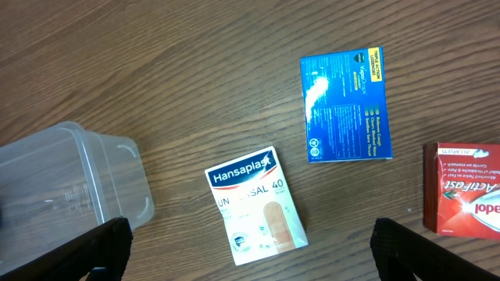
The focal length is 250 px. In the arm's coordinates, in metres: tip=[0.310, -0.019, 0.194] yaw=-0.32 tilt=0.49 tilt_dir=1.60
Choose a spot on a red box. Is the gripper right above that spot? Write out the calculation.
Red box: pixel (461, 164)
Going straight down, the gripper lands at: (277, 178)
Error right in the image ≈ 0.168 m
Error up in the image ≈ 0.017 m
Image right, in the arm's axes = (cos(yaw), sin(yaw)) = (cos(-0.32), sin(-0.32)) = (0.949, -0.315)
Image up, in the arm's axes = (-sin(yaw), cos(yaw)) = (0.315, 0.949)
Move = error right × image right + error up × image up = 0.168 × (0.949, -0.315) + 0.017 × (0.315, 0.949) = (0.165, -0.037) m
New position = tip + move = (0.310, -0.019) + (0.165, -0.037) = (0.475, -0.056) m
Distance to move = √(0.165² + (-0.037)²) = 0.169 m
Lined up (within 0.02 m)? 0.169 ≥ 0.02, so no
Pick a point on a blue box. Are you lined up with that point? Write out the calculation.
Blue box: pixel (348, 133)
Going straight down, the gripper lands at: (277, 178)
Error right in the image ≈ 0.070 m
Error up in the image ≈ 0.046 m
Image right, in the arm's axes = (cos(yaw), sin(yaw)) = (cos(-0.32), sin(-0.32)) = (0.949, -0.315)
Image up, in the arm's axes = (-sin(yaw), cos(yaw)) = (0.315, 0.949)
Move = error right × image right + error up × image up = 0.070 × (0.949, -0.315) + 0.046 × (0.315, 0.949) = (0.081, 0.022) m
New position = tip + move = (0.310, -0.019) + (0.081, 0.022) = (0.391, 0.003) m
Distance to move = √(0.081² + 0.022²) = 0.084 m
Lined up (within 0.02 m)? 0.084 ≥ 0.02, so no
